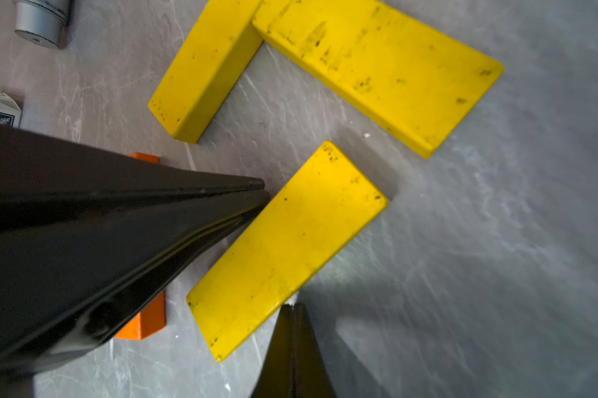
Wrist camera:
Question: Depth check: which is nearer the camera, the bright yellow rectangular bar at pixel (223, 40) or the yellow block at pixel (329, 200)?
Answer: the yellow block

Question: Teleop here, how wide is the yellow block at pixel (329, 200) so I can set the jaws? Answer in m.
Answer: ~0.029 metres

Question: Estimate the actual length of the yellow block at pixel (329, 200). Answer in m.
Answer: ~0.089 metres

